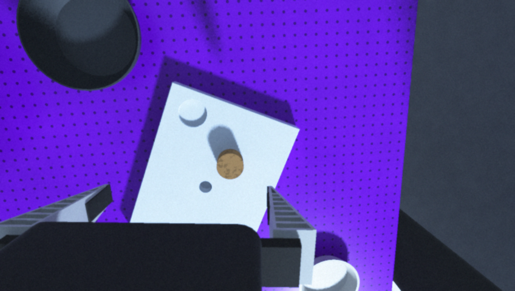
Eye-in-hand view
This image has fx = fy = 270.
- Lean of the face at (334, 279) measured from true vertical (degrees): 90
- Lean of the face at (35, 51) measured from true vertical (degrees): 14
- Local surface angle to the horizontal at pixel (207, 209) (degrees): 0
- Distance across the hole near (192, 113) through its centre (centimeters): 2.2
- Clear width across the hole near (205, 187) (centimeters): 1.1
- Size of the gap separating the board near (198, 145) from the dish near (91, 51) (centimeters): 2.7
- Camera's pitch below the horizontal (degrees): 75
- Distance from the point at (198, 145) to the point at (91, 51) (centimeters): 10.3
